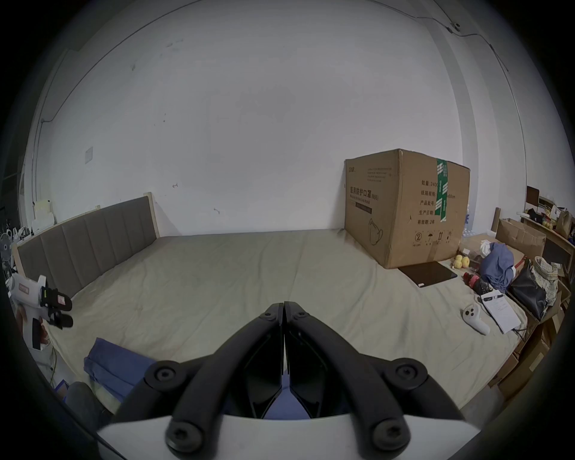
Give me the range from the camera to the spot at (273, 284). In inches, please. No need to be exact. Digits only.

23

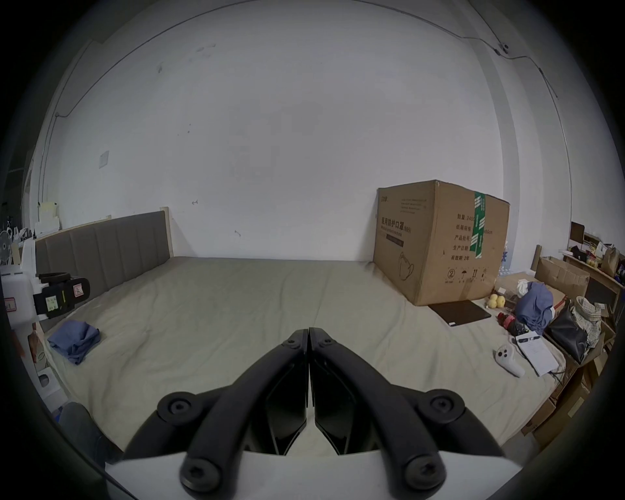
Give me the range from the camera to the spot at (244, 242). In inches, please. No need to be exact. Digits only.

47

